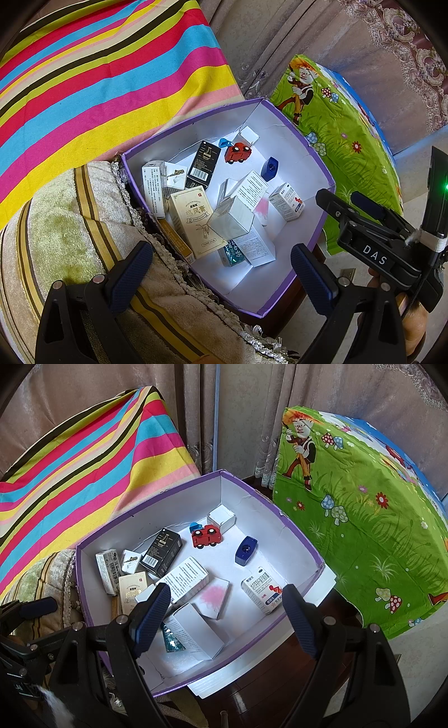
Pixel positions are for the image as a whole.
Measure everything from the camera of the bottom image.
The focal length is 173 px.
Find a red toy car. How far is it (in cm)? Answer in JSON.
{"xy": [206, 536], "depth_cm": 31.6}
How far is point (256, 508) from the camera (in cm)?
28.7
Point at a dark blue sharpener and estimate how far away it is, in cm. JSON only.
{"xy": [246, 549], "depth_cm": 31.1}
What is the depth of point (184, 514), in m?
0.324
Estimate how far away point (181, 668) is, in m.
0.214
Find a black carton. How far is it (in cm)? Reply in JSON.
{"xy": [161, 553], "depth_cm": 28.1}
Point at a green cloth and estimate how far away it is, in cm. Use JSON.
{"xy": [364, 520], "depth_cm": 32.7}
